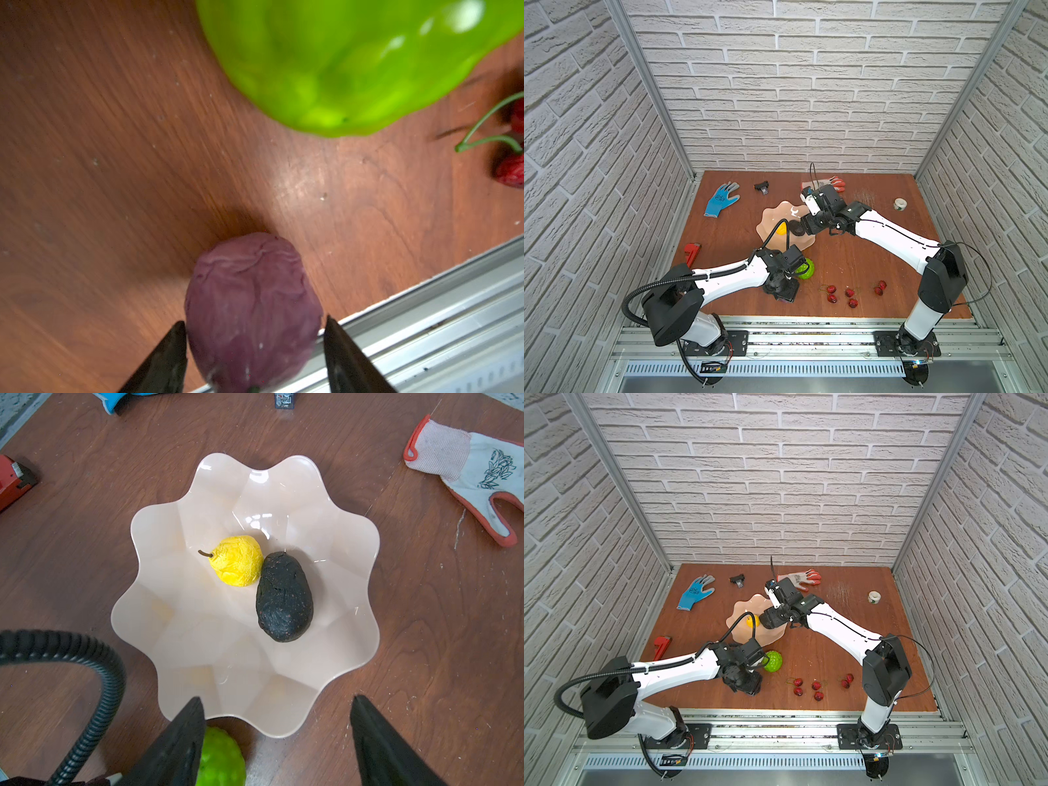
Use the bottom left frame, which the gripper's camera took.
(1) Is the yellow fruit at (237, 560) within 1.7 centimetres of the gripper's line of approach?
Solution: no
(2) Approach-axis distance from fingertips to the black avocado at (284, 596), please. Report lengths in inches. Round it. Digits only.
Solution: 5
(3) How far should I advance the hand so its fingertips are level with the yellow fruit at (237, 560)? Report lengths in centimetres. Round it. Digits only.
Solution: 15
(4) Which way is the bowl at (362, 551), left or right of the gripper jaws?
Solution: right
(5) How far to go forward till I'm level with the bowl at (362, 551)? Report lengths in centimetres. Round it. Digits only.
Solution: 14
